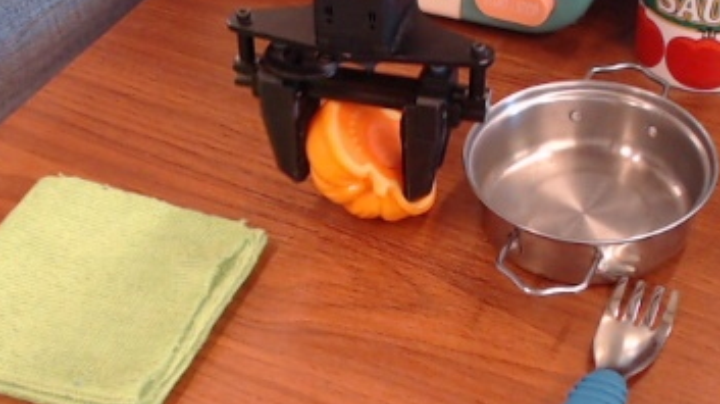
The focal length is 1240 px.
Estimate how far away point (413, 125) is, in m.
0.470
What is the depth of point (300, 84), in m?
0.482
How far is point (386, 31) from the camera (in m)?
0.450
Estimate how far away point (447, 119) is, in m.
0.473
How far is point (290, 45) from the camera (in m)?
0.479
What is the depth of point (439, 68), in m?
0.472
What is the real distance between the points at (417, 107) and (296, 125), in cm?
5.5
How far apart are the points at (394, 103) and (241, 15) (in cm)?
6.7
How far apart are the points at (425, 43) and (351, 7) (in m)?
0.033
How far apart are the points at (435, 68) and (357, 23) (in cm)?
3.8
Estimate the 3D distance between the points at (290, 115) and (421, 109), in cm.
5.4
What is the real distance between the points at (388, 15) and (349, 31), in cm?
1.6
